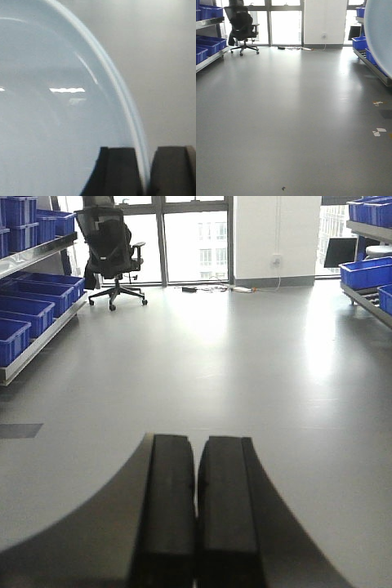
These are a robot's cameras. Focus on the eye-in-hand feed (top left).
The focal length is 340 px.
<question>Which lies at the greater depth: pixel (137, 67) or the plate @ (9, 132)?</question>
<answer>pixel (137, 67)</answer>
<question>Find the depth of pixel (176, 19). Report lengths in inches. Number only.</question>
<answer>114.4</answer>
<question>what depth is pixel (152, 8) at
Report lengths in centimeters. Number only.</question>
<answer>322.8</answer>
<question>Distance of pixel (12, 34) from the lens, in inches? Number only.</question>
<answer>6.3</answer>
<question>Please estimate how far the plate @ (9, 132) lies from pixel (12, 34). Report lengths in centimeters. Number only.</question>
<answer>4.6</answer>
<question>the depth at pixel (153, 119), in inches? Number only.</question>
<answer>68.6</answer>
